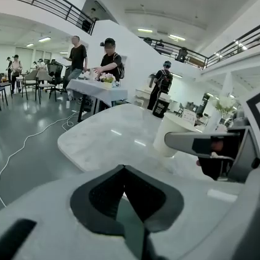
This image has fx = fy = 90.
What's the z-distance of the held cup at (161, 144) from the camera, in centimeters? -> roughly 17.2 cm
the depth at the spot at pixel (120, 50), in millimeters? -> roughly 2904 mm
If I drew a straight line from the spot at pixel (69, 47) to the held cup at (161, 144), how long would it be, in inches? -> roughly 193.1 in
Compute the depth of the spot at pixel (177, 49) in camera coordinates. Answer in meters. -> roughly 3.712 m
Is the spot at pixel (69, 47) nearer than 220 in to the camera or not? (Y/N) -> Y
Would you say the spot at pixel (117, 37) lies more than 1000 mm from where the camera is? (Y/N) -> Y
